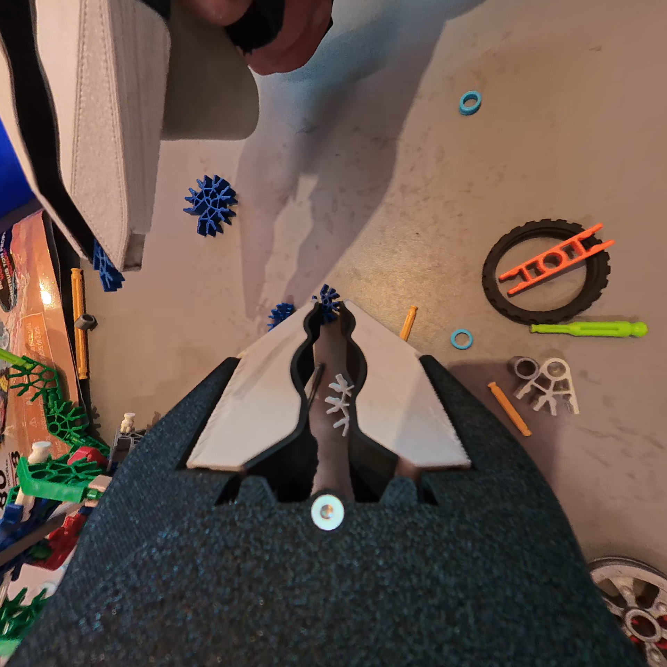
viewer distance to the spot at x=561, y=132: 0.12 m.
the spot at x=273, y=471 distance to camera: 0.07 m.
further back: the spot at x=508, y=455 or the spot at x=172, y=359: The spot at x=172, y=359.
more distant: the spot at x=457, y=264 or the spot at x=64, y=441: The spot at x=64, y=441.
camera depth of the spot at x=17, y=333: 0.22 m.
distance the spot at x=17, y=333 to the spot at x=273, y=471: 0.28 m.
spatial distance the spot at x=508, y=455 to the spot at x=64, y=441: 0.27 m.
